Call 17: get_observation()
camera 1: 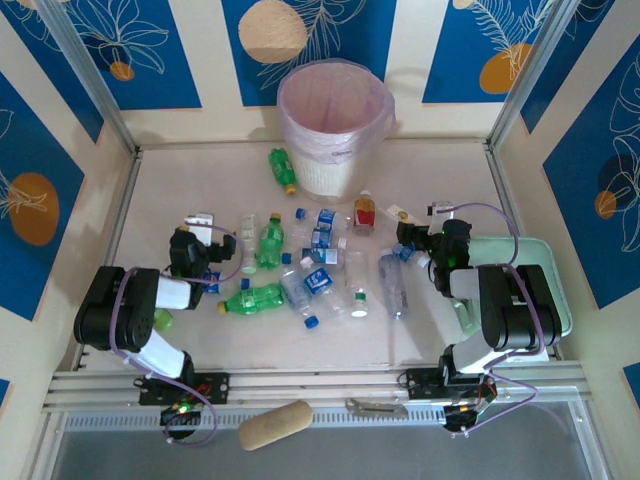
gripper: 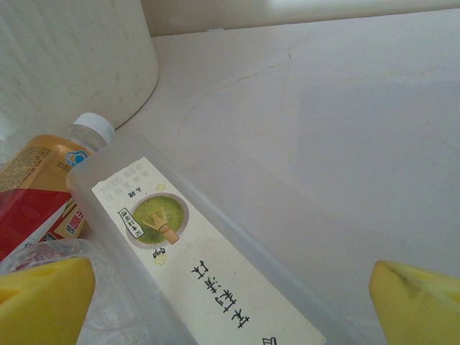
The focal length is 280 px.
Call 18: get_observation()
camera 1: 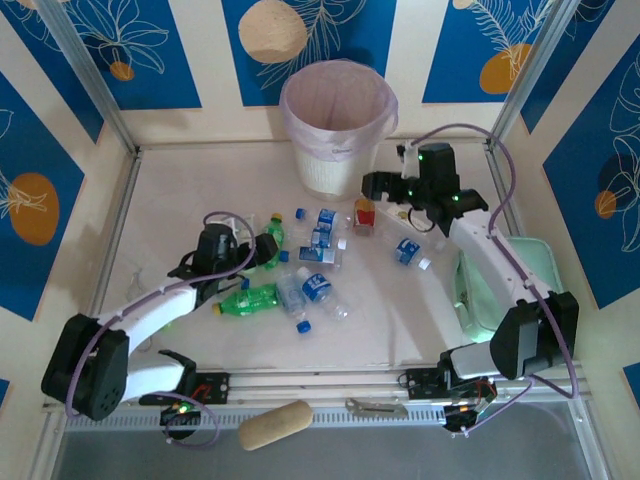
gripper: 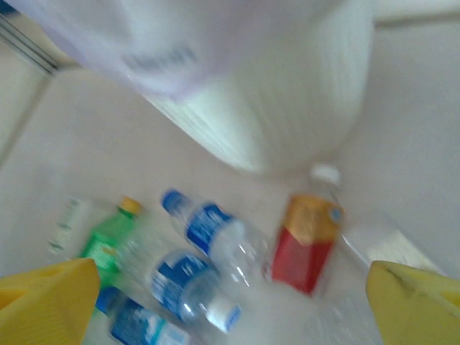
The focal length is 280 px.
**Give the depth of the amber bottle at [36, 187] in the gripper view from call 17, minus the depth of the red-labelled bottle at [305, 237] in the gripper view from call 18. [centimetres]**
-9.8cm

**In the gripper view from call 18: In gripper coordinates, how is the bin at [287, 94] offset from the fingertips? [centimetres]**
4.0cm to the right; 3.1cm up; 13.8cm forward

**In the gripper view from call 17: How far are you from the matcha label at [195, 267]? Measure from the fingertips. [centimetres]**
2.4cm

